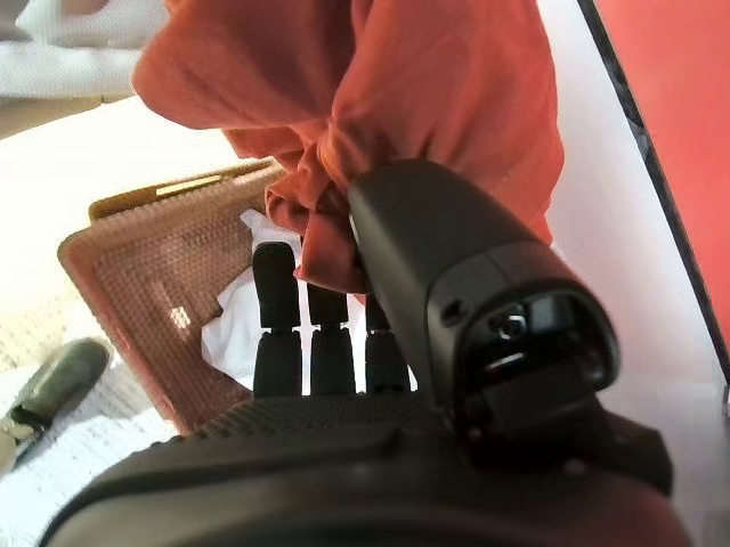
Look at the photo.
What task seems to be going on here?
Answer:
Picking up or moving laundry
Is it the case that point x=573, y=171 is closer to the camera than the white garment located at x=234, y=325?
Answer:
No
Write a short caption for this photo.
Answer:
A black robotic hand grips a bunched reddish-orange cloth above a woven-textured basket.
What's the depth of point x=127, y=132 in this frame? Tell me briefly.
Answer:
66.9 cm or so.
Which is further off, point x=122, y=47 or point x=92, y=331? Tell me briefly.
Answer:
That's point x=92, y=331.
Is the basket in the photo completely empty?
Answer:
No, there is white fabric in it.
